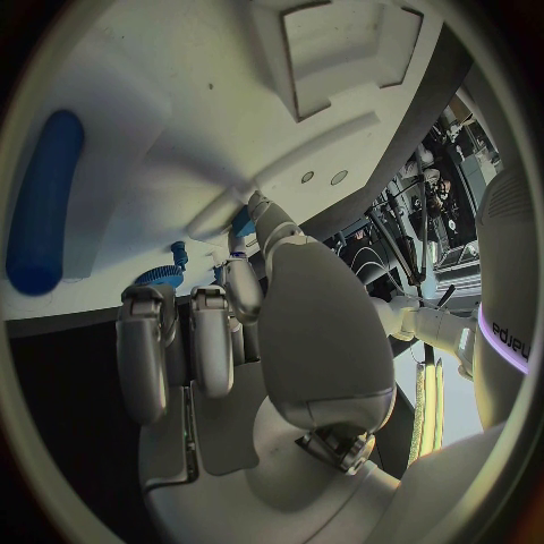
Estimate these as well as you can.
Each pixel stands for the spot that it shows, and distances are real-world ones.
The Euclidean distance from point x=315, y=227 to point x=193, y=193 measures 291 millimeters.
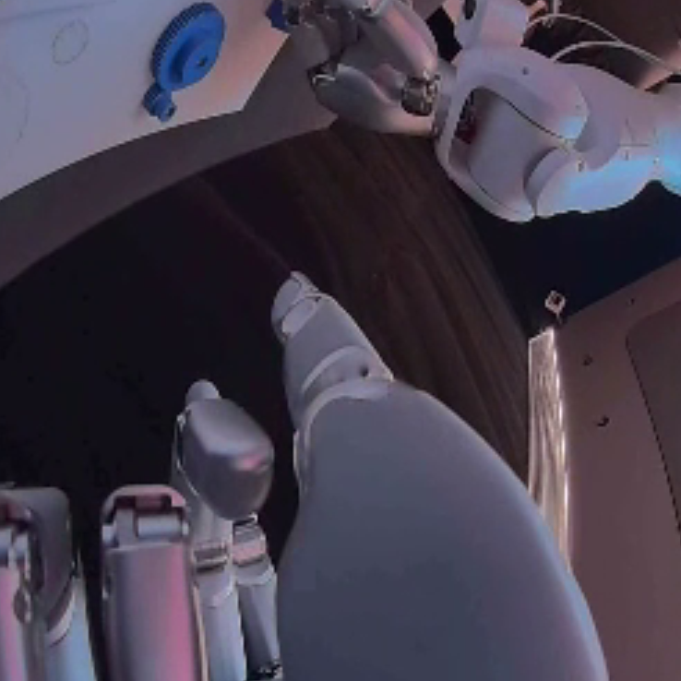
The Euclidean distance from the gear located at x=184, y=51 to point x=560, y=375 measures 2610 millimeters.
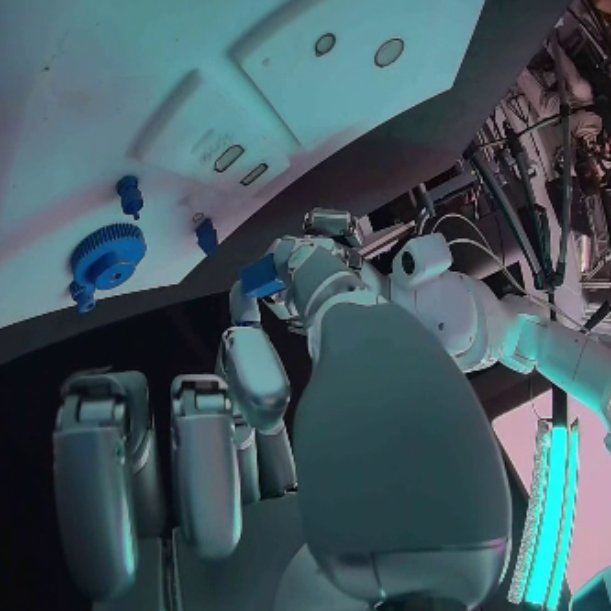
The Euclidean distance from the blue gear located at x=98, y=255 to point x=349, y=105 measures 206 millimeters.
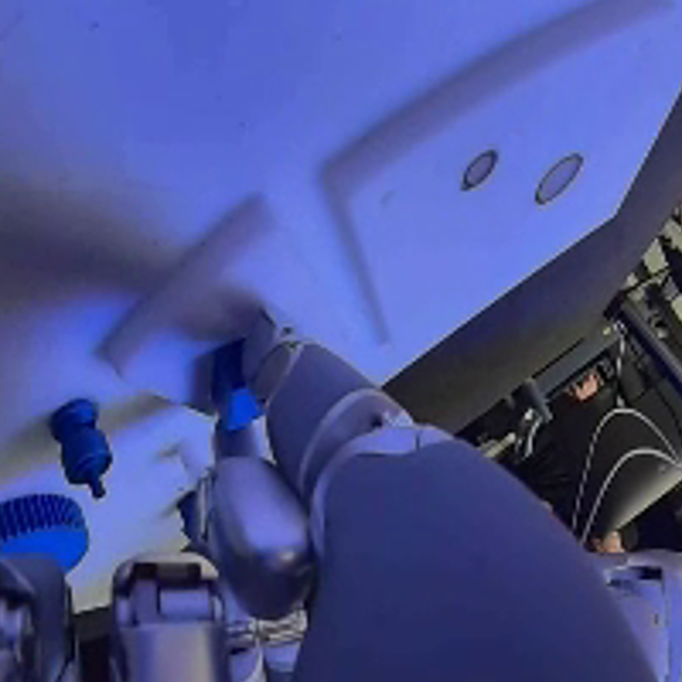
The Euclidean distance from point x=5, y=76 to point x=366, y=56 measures 68 millimeters.
